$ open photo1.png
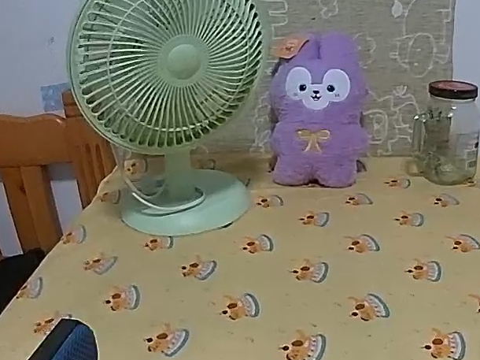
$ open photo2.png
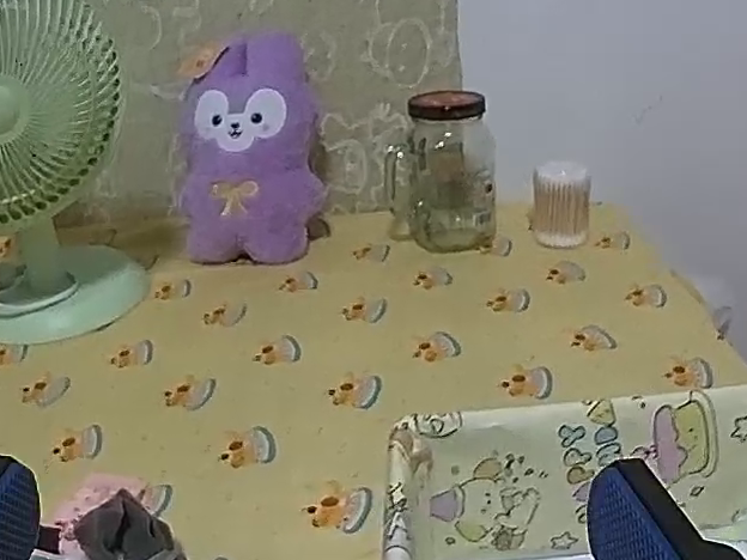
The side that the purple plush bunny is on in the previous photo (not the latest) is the right.
